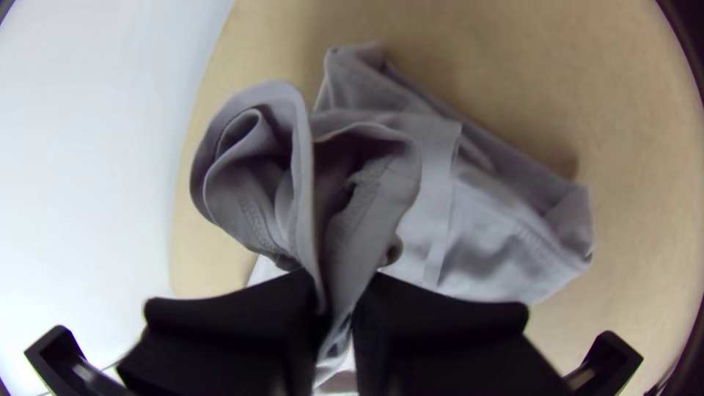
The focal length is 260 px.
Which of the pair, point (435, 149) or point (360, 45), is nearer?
point (435, 149)

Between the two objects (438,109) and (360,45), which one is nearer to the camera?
(438,109)

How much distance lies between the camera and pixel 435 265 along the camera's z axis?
0.138 meters

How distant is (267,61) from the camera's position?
0.210 m

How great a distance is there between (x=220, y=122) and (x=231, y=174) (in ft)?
0.088

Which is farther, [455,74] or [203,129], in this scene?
[203,129]

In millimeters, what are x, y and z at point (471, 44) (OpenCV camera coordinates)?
(86, -99, 121)

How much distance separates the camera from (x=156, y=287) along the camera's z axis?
0.478 m

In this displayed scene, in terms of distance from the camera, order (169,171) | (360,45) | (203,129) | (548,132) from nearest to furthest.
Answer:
(548,132) < (360,45) < (203,129) < (169,171)

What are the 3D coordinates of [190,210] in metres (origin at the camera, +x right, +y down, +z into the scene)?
(-0.222, 0.015, 0.342)

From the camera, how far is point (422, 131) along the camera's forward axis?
12.9 centimetres

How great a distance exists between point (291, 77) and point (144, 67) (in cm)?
20.4

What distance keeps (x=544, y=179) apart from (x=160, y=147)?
437 millimetres

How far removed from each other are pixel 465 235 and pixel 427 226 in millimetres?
23

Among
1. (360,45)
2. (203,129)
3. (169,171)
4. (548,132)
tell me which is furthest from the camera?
(169,171)

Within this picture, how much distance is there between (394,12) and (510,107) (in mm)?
103

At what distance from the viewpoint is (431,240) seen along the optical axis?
0.137 m

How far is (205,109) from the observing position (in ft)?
0.904

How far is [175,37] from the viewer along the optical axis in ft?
0.711

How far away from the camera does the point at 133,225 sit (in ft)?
1.108

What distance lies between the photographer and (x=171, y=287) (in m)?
0.510

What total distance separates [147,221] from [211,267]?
164 mm

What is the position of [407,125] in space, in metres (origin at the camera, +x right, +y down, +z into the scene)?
(0.039, -0.041, 0.130)
